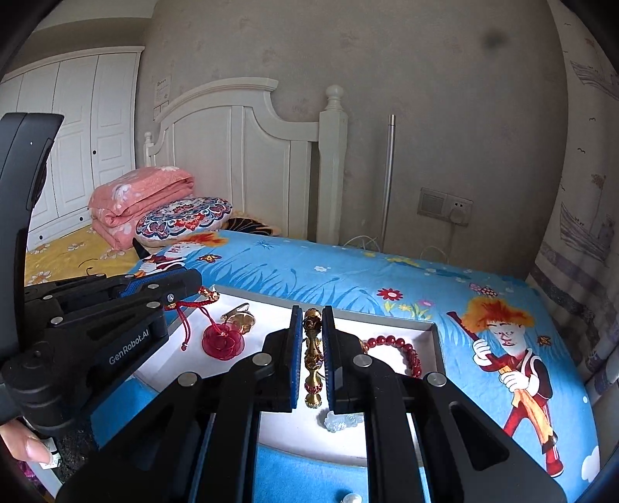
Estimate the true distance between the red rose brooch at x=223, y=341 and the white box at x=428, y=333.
23.1 cm

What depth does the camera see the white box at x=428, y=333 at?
24.8 cm

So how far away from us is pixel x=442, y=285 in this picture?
37.3 cm

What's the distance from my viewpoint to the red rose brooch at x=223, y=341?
22.9 cm

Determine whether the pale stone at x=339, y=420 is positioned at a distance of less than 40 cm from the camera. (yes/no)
Yes

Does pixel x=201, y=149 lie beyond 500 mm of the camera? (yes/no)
Yes

